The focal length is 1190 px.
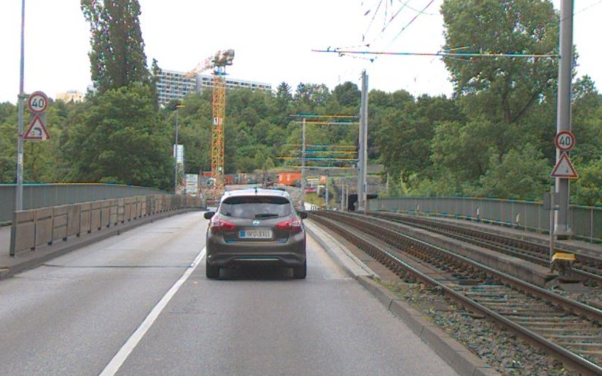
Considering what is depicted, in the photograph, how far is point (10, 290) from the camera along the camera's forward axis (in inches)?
709

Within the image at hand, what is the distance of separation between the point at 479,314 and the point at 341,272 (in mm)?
7748

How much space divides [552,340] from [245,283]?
7.12 metres

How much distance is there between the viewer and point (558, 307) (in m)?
17.1

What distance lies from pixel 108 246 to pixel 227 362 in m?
19.7

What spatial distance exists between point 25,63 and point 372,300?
2149 cm

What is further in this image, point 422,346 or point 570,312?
point 570,312

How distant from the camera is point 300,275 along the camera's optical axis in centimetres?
2037

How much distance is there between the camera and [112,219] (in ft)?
124

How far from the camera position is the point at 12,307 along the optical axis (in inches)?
613

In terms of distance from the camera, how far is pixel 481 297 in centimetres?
1829

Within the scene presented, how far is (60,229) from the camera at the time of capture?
27696 mm

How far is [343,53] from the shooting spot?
3587 cm

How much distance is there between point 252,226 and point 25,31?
18.3 metres

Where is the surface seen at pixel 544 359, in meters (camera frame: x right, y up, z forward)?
(2.38, -1.60, 11.75)

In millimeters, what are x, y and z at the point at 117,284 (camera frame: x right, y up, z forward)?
(-2944, -1468, 19003)

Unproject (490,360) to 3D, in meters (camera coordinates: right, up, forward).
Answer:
(1.63, -1.42, 10.29)

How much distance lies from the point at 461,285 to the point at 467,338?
8303mm

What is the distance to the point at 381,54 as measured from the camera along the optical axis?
1416 inches
